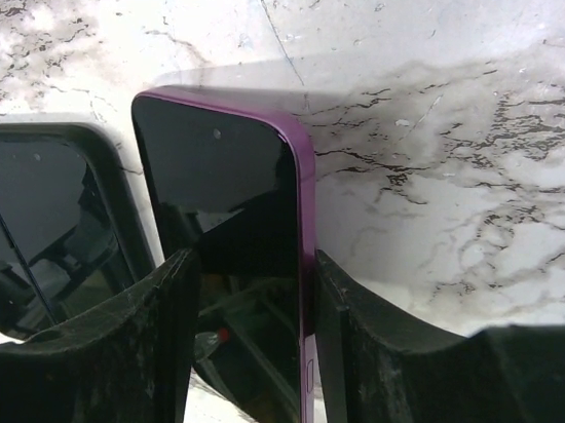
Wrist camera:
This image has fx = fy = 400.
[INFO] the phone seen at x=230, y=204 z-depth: 13 centimetres
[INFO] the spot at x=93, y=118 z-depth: 15 centimetres
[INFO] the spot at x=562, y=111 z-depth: 10 centimetres
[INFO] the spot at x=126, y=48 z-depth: 13 centimetres
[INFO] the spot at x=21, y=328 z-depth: 24 centimetres
